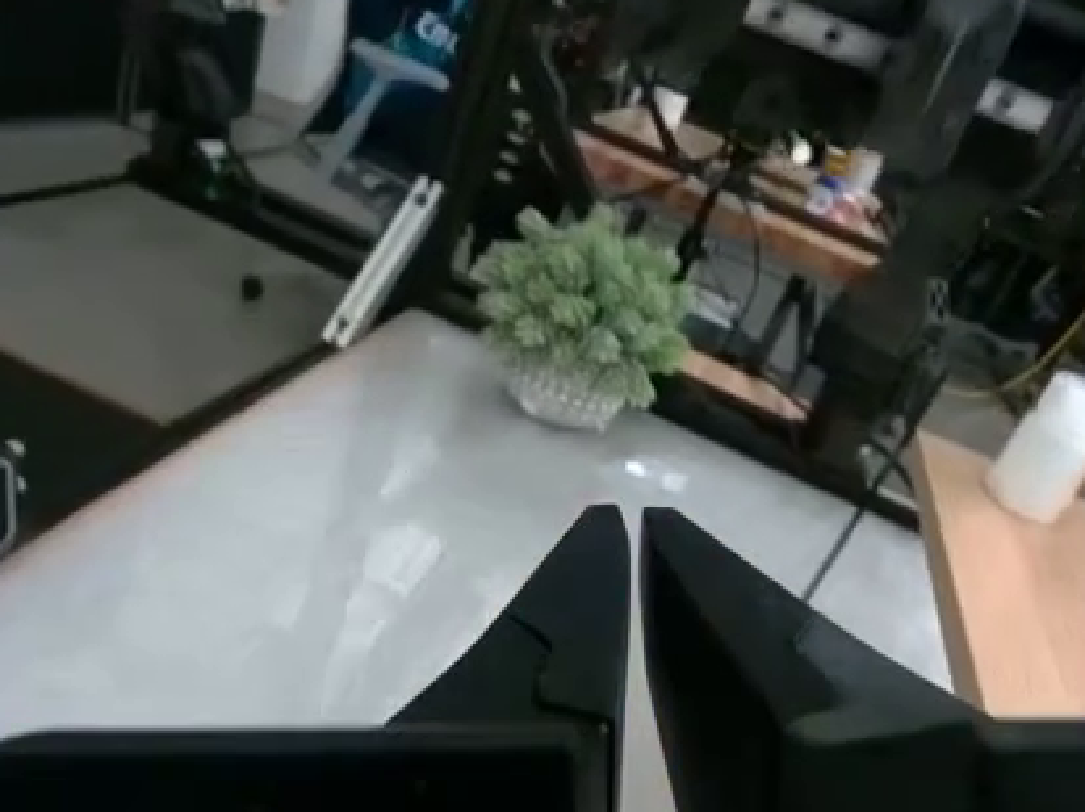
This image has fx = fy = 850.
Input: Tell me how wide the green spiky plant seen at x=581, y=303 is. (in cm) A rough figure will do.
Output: 14 cm
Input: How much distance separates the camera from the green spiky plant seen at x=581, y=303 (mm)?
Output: 539 mm
